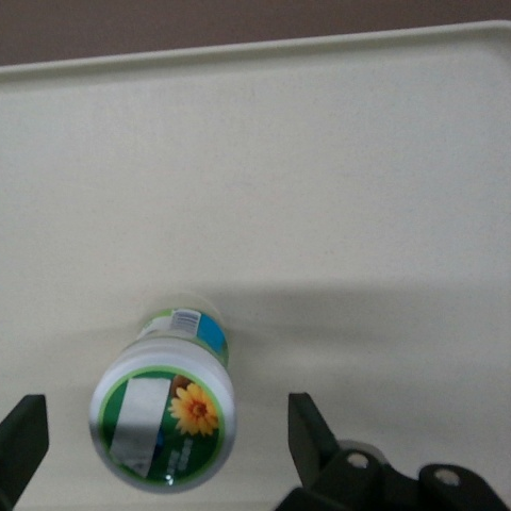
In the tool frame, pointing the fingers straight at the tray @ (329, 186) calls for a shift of 3 inches to the right and 3 inches up.
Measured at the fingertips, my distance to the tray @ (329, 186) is 5 inches.
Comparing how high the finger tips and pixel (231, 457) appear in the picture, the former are higher.
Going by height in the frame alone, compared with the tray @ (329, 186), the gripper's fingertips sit lower.
